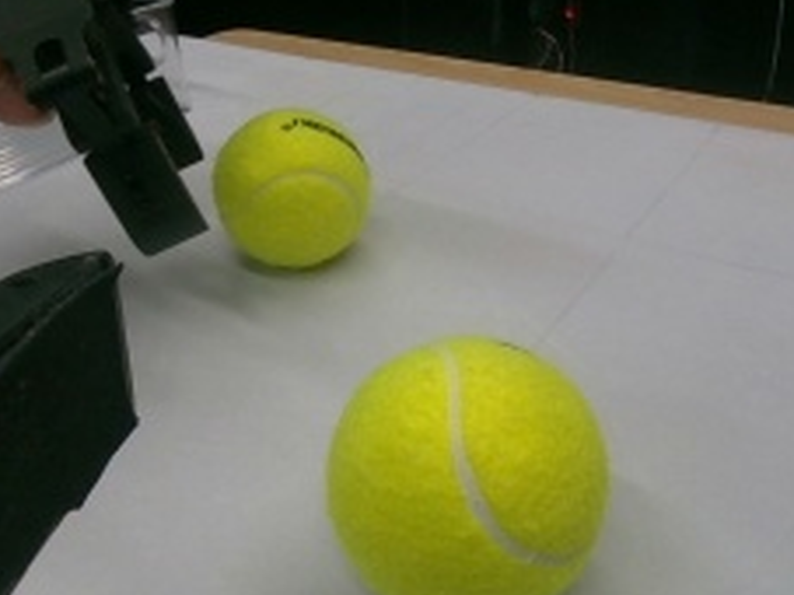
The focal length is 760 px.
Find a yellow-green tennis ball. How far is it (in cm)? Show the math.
Pixel: (470, 477)
Edge pixels: (330, 483), (606, 483)
Apparent size = 606 − 330 = 276 px
True size ≈ 6.0 cm
Distance from the camera = focal length × true size ÷ apparent size = 760 × 6.0 ÷ 276 = 16.5 cm
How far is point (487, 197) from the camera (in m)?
0.38
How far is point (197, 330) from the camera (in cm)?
29.3
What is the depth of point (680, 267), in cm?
31.4
